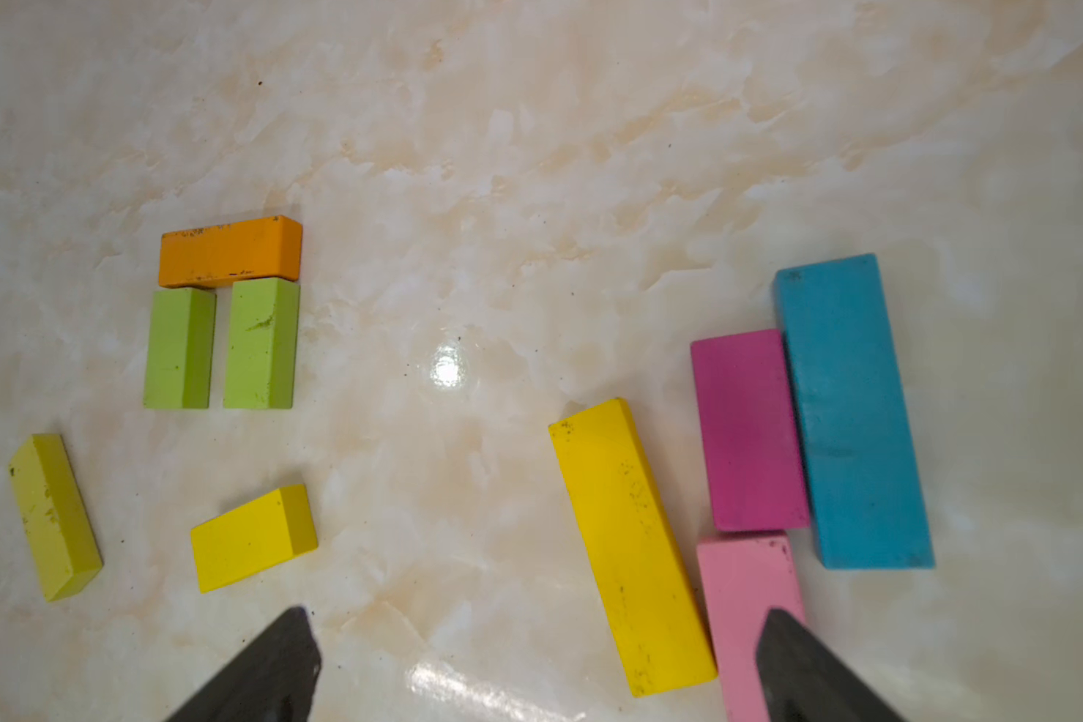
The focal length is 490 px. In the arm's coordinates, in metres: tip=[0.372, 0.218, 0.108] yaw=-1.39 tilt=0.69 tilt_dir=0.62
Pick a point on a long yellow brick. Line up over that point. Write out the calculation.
Long yellow brick: pixel (630, 546)
Going straight down, the gripper lands at: (626, 561)
Error right in the image: about 0.002 m
Error up in the image: about 0.005 m
Image right, in the arm's axes = (cos(yaw), sin(yaw)) = (cos(-1.39), sin(-1.39)) = (0.180, -0.984)
Image up, in the arm's axes = (-sin(yaw), cos(yaw)) = (0.984, 0.180)
Move = error right * image right + error up * image up = 0.002 * (0.180, -0.984) + 0.005 * (0.984, 0.180) = (0.005, -0.001) m
Target = tip + move = (0.372, 0.218) + (0.005, -0.001) = (0.377, 0.217) m
Distance to move = sqrt(0.005^2 + (-0.001)^2) = 0.005 m
Lined up before the move (within 0.02 m)? 0.005 < 0.02, so yes
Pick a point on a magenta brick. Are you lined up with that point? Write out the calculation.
Magenta brick: pixel (746, 430)
Going straight down, the gripper lands at: (626, 561)
Error right in the image: about 0.041 m
Error up in the image: about 0.042 m
Image right, in the arm's axes = (cos(yaw), sin(yaw)) = (cos(-1.39), sin(-1.39)) = (0.180, -0.984)
Image up, in the arm's axes = (-sin(yaw), cos(yaw)) = (0.984, 0.180)
Move = error right * image right + error up * image up = 0.041 * (0.180, -0.984) + 0.042 * (0.984, 0.180) = (0.049, -0.033) m
Target = tip + move = (0.372, 0.218) + (0.049, -0.033) = (0.421, 0.185) m
Distance to move = sqrt(0.049^2 + (-0.033)^2) = 0.059 m
Lined up (within 0.02 m)? 0.059 >= 0.02, so no
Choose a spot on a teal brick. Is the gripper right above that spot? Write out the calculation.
Teal brick: pixel (851, 416)
Going straight down, the gripper lands at: (626, 561)
Error right in the image: about 0.071 m
Error up in the image: about 0.046 m
Image right, in the arm's axes = (cos(yaw), sin(yaw)) = (cos(-1.39), sin(-1.39)) = (0.180, -0.984)
Image up, in the arm's axes = (-sin(yaw), cos(yaw)) = (0.984, 0.180)
Move = error right * image right + error up * image up = 0.071 * (0.180, -0.984) + 0.046 * (0.984, 0.180) = (0.058, -0.062) m
Target = tip + move = (0.372, 0.218) + (0.058, -0.062) = (0.430, 0.156) m
Distance to move = sqrt(0.058^2 + (-0.062)^2) = 0.085 m
Lined up (within 0.02 m)? 0.085 >= 0.02, so no
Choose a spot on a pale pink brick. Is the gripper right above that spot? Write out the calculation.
Pale pink brick: pixel (746, 613)
Going straight down, the gripper lands at: (626, 561)
Error right in the image: about 0.038 m
Error up in the image: about -0.012 m
Image right, in the arm's axes = (cos(yaw), sin(yaw)) = (cos(-1.39), sin(-1.39)) = (0.180, -0.984)
Image up, in the arm's axes = (-sin(yaw), cos(yaw)) = (0.984, 0.180)
Move = error right * image right + error up * image up = 0.038 * (0.180, -0.984) + (-0.012) * (0.984, 0.180) = (-0.005, -0.040) m
Target = tip + move = (0.372, 0.218) + (-0.005, -0.040) = (0.367, 0.178) m
Distance to move = sqrt((-0.005)^2 + (-0.040)^2) = 0.040 m
Lined up (within 0.02 m)? 0.040 >= 0.02, so no
